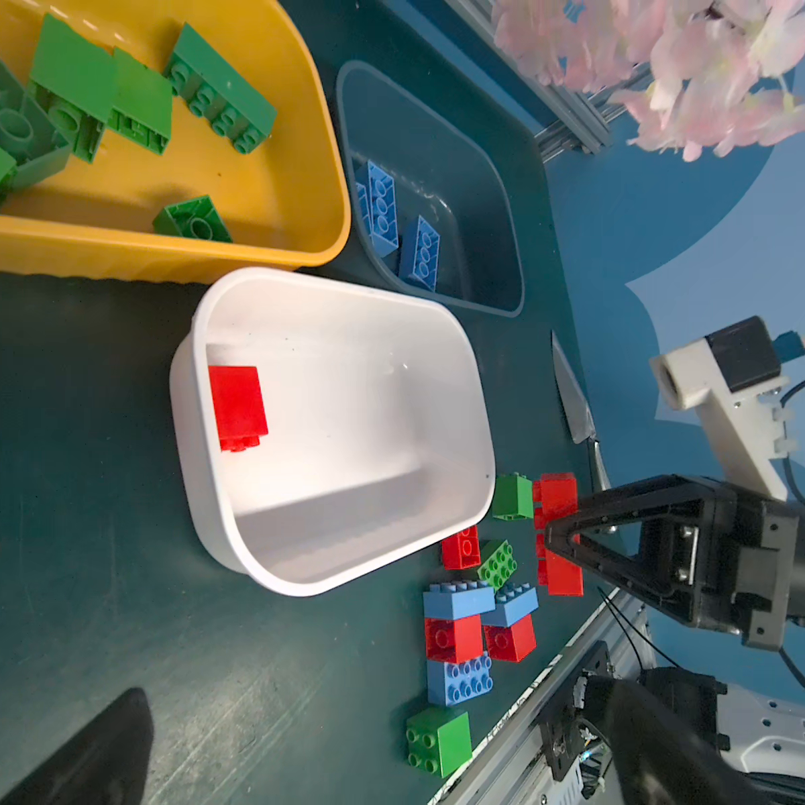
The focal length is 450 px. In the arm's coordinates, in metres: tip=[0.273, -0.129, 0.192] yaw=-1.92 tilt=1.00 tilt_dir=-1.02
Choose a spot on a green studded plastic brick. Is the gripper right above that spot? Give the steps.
Green studded plastic brick: pixel (221, 96)
Going straight down, the gripper lands at: (112, 629)
Error right in the image ~ 0.012 m
Error up in the image ~ 0.284 m
Image right, in the arm's axes = (cos(yaw), sin(yaw)) = (cos(-1.92), sin(-1.92)) = (-0.342, -0.940)
Image up, in the arm's axes = (-sin(yaw), cos(yaw)) = (0.940, -0.342)
Move = error right * image right + error up * image up = 0.012 * (-0.342, -0.940) + 0.284 * (0.940, -0.342) = (0.263, -0.108) m
Target = tip + move = (0.273, -0.129) + (0.263, -0.108) = (0.536, -0.237) m
Length of the move = sqrt(0.263**2 + (-0.108)**2) = 0.284 m
Lined up (within 0.02 m)? 0.284 >= 0.02, so no
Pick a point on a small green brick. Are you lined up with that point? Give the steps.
Small green brick: pixel (189, 219)
Going straight down, the gripper lands at: (112, 629)
Error right in the image ~ 0.009 m
Error up in the image ~ 0.212 m
Image right, in the arm's axes = (cos(yaw), sin(yaw)) = (cos(-1.92), sin(-1.92)) = (-0.342, -0.940)
Image up, in the arm's axes = (-sin(yaw), cos(yaw)) = (0.940, -0.342)
Move = error right * image right + error up * image up = 0.009 * (-0.342, -0.940) + 0.212 * (0.940, -0.342) = (0.196, -0.081) m
Target = tip + move = (0.273, -0.129) + (0.196, -0.081) = (0.469, -0.210) m
Length of the move = sqrt(0.196**2 + (-0.081)**2) = 0.212 m
Lined up (within 0.02 m)? 0.212 >= 0.02, so no
